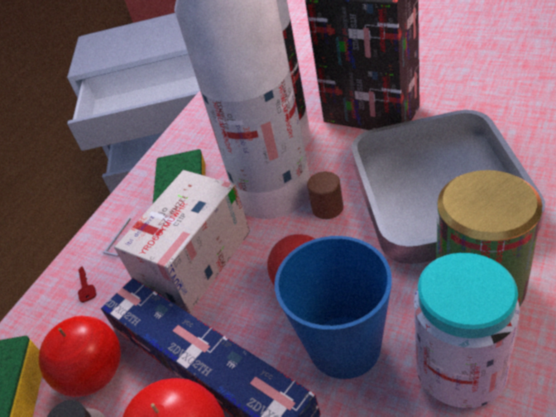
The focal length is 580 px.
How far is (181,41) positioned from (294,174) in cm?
105.6

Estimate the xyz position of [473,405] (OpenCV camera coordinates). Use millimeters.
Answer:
(146, 148, 445)

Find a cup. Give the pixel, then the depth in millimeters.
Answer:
[337, 297], 510 millimeters

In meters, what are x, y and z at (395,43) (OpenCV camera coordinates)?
(0.120, -0.169, 0.605)

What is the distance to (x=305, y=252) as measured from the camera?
1.553 feet

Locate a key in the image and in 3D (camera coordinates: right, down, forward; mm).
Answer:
[85,288], at (-202, 84, 605)

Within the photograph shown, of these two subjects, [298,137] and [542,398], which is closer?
[542,398]

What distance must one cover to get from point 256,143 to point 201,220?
91 millimetres

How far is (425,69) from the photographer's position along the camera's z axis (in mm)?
773

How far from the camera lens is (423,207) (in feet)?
1.974

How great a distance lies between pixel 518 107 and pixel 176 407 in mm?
514

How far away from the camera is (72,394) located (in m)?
0.488

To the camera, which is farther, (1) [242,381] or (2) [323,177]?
(2) [323,177]

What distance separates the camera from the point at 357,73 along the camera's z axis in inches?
25.80

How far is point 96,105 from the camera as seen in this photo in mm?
1592

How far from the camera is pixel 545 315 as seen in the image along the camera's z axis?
49.7 centimetres

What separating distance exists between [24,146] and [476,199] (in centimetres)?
222.9

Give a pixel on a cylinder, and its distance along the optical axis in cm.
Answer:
(325, 194), 59.0 cm

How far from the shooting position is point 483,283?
0.398 metres

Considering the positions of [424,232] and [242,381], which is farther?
[424,232]

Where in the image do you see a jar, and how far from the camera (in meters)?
(465, 328), 0.379 meters
